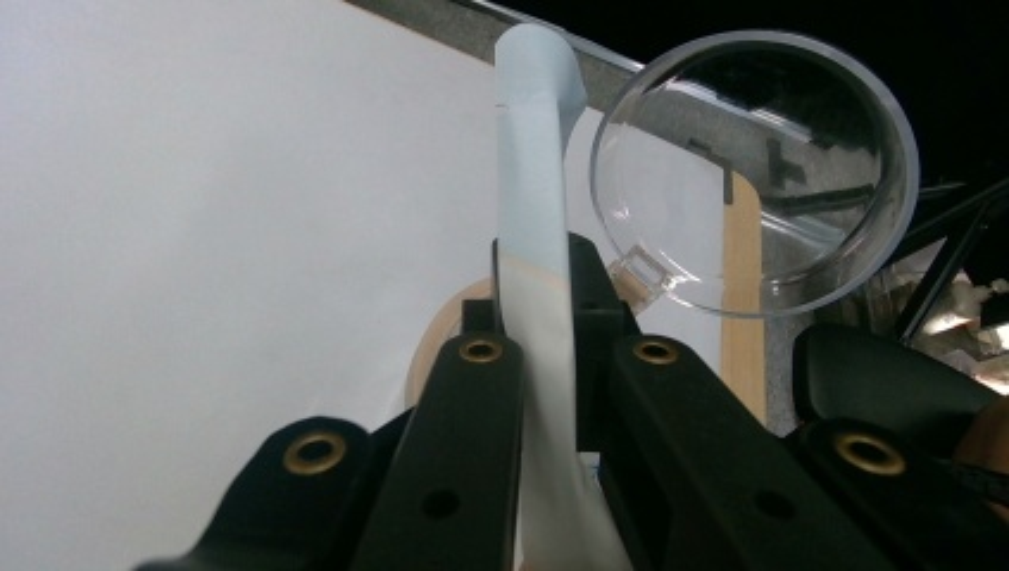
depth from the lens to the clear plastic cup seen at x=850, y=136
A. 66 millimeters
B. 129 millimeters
B. 129 millimeters

